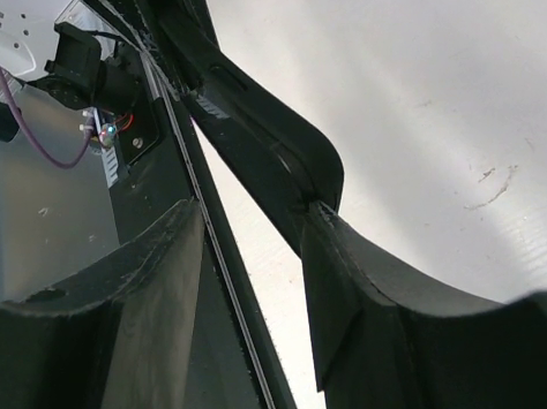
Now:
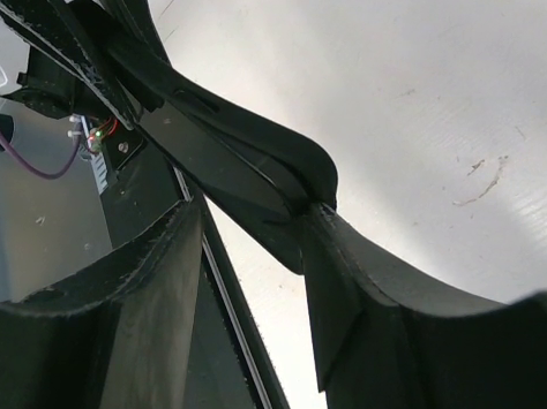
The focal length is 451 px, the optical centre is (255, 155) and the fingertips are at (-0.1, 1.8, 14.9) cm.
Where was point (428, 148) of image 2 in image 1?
[443, 155]
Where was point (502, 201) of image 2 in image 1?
[511, 206]
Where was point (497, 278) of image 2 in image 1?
[501, 278]
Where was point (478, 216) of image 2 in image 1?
[487, 219]
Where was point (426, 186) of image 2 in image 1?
[439, 190]
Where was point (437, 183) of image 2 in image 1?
[450, 188]
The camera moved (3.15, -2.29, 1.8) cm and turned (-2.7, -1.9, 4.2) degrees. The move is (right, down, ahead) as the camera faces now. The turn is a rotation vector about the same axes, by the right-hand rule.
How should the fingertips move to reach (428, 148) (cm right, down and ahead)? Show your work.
Match in image 1: (443, 155)
Lens distortion: small
Corrected for the turn = (443, 155) rotated by (2.7, 1.9, -4.2) degrees = (460, 119)
Parallax in x = 460 - 428 = 32 px
Pixels from centre = 460 - 255 = 205 px
Depth = (focal length * move right - pixels from centre * move ahead) / parallax = (451 * 3.15 - 205 * 1.8) / 32 = (1420.65 - 369) / 32 = 1051.65 / 32 = 32.9 cm
Right of the camera = (x - centre x) * depth / focal length = (428 - 255) * 32.9 / 451 = 12.6 cm
Down from the camera = (y - centre y) * depth / focal length = (148 - 155) * 32.9 / 451 = -0.5 cm
From the fingertips = (right, down, depth) - fingertips = (12.6, -0.5, 32.9) - (-0.1, 1.8, 14.9) = (12.7, -2.3, 18.0) cm
Would the fingertips close on that exact spot? no
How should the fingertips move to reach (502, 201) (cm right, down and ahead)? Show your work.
Match in image 1: (511, 206)
Lens distortion: small
Corrected for the turn = (511, 206) rotated by (2.7, 1.9, -4.2) degrees = (533, 166)
Parallax in y = 166 - 201 = -35 px
Pixels from centre = 166 - 155 = 11 px
Depth = (focal length * move down - pixels from centre * move ahead) / parallax = (451 * (-2.29) - 11 * 1.8) / (-35) = (-1032.79 - 19.8) / (-35) = -1052.59 / (-35) = 30.1 cm
Right of the camera: about 16.7 cm
Down from the camera: about 3.1 cm
From the fingertips = (right, down, depth) - fingertips = (16.7, 3.1, 30.1) - (-0.1, 1.8, 14.9) = (16.8, 1.3, 15.2) cm
Would the fingertips close on that exact spot? no
